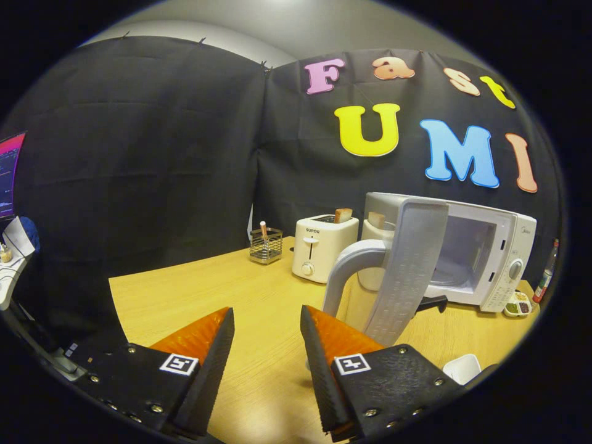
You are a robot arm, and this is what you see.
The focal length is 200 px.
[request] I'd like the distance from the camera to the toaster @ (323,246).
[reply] Depth: 0.420m.
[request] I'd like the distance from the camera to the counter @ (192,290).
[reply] Depth: 0.356m.
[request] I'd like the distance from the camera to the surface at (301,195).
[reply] Depth: 0.945m.
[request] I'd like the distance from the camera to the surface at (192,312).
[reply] Depth: 0.277m.
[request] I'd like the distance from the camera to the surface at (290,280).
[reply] Depth: 0.455m.
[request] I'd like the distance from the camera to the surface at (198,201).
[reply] Depth: 0.775m.
